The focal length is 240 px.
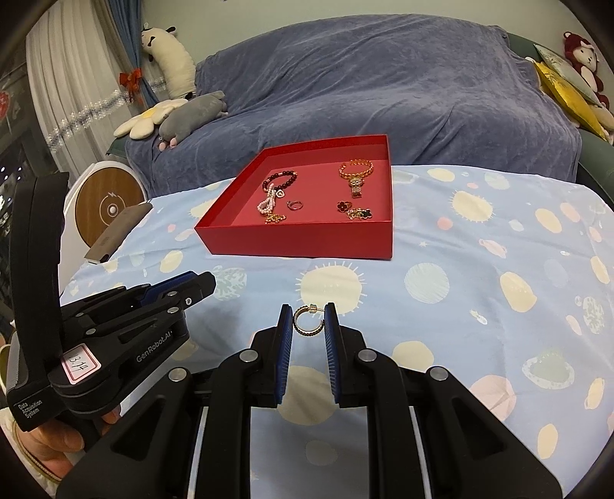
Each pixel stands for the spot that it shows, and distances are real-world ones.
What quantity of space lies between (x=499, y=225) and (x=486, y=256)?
0.067m

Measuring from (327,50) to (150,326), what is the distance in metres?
1.294

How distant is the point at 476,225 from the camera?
0.767 feet

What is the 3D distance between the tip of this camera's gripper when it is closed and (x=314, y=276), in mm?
112

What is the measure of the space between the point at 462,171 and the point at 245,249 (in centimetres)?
36.5

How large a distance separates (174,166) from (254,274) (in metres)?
1.016

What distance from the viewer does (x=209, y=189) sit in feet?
1.512

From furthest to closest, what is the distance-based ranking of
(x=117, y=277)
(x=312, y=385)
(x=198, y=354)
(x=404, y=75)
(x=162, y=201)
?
1. (x=404, y=75)
2. (x=162, y=201)
3. (x=117, y=277)
4. (x=198, y=354)
5. (x=312, y=385)

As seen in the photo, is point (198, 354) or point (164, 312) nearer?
point (164, 312)

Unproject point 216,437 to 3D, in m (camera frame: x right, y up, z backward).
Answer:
(-0.023, -0.046, -0.042)

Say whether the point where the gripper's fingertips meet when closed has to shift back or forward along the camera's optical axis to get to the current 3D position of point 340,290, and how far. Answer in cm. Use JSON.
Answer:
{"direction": "forward", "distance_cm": 9.5}

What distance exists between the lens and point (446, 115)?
23.53 inches

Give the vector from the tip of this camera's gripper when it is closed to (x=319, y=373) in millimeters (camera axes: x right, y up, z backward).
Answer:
(8, -63, -42)

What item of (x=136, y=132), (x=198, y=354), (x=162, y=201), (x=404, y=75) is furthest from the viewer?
(x=136, y=132)

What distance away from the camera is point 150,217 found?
464 mm

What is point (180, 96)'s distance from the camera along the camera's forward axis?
132.0cm

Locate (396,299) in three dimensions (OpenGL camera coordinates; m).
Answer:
(0.082, -0.046, -0.203)

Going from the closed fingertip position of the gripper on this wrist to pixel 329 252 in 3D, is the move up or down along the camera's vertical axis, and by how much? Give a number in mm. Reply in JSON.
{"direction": "up", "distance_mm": 33}

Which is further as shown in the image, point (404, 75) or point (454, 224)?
point (404, 75)

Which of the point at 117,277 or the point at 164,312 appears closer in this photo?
the point at 164,312

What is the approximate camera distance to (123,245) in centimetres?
41.5

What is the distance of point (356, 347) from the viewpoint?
0.086m

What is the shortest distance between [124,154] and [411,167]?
1.408m

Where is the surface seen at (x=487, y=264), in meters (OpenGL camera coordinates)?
(0.187, -0.015, -0.193)

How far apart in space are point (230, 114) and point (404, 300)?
1.316 meters

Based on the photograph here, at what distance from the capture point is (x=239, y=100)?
3.817 ft

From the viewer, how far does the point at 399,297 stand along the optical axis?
0.203 metres
